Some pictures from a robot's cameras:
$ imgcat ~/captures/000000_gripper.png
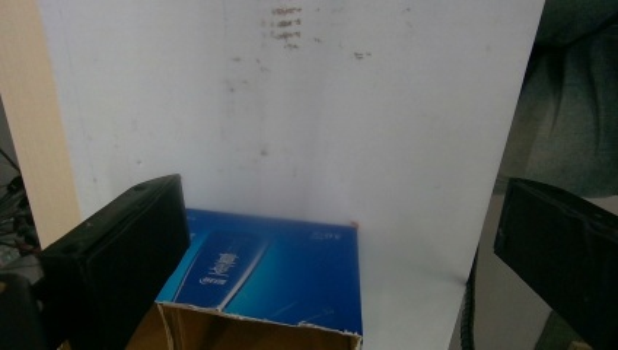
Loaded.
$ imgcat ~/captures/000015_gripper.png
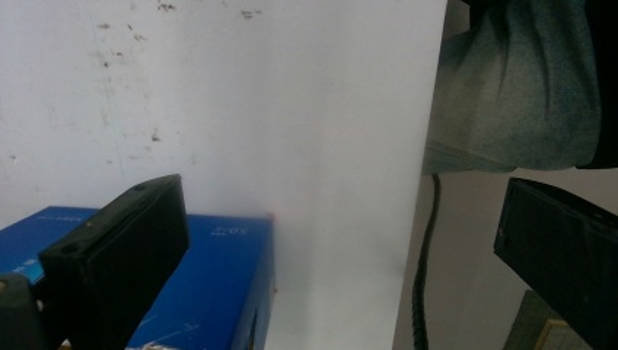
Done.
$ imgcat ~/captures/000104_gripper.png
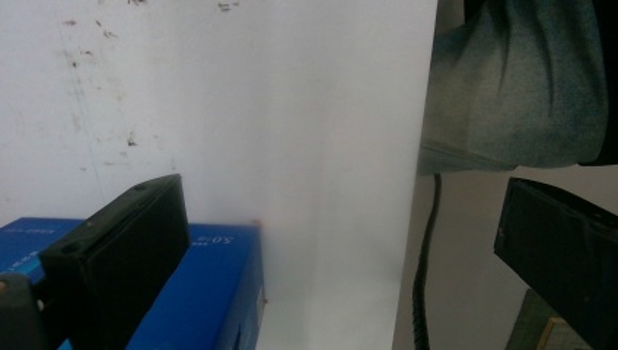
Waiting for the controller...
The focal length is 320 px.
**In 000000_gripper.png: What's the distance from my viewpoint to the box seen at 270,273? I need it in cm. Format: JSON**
{"value_cm": 28.2}

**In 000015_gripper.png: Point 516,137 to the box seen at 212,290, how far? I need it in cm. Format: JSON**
{"value_cm": 37.2}

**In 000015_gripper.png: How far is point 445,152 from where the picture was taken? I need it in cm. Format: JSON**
{"value_cm": 40.3}

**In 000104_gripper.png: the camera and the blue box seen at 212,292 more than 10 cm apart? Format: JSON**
{"value": true}

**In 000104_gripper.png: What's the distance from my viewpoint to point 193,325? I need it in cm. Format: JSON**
{"value_cm": 19.3}

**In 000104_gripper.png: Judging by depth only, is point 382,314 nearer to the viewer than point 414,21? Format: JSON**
{"value": false}

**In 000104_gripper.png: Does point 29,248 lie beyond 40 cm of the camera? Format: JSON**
{"value": false}

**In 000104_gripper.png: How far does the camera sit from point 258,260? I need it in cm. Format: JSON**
{"value_cm": 30.0}

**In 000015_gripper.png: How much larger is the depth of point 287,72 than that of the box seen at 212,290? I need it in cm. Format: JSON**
{"value_cm": 5.0}

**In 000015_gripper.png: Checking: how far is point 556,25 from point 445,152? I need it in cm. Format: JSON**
{"value_cm": 17.5}

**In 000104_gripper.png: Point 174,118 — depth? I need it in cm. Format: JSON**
{"value_cm": 27.2}

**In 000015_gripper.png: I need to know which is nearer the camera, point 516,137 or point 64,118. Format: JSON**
{"value": "point 64,118"}

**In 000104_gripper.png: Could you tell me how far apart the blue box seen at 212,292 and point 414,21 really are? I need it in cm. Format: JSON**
{"value_cm": 24.8}

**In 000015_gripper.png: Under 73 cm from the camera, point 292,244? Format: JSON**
{"value": true}

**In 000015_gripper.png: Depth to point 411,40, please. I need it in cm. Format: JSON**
{"value_cm": 26.2}

